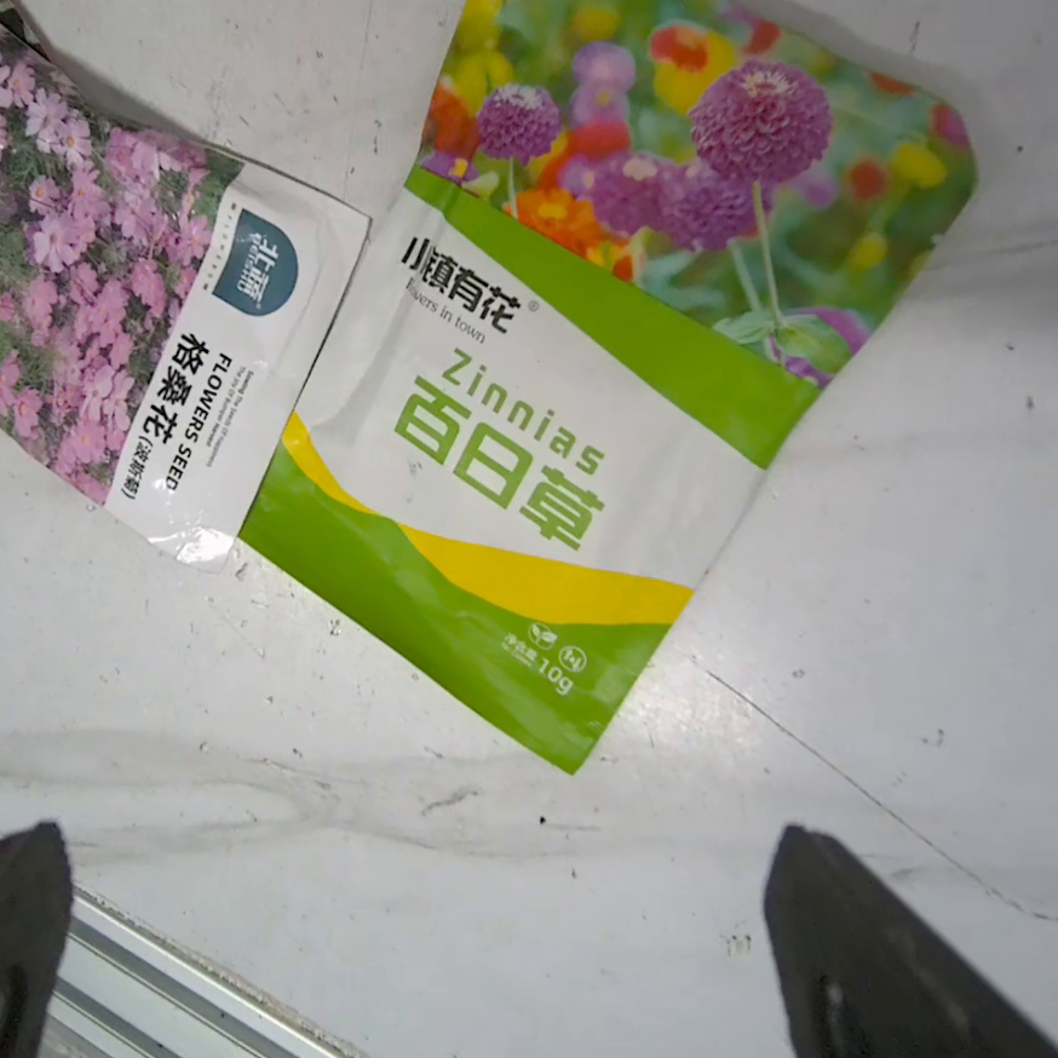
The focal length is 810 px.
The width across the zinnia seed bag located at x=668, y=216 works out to 11.5 cm.
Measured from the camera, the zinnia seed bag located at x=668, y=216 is 19.1 cm away.
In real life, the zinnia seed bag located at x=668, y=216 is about 17.6 cm long.
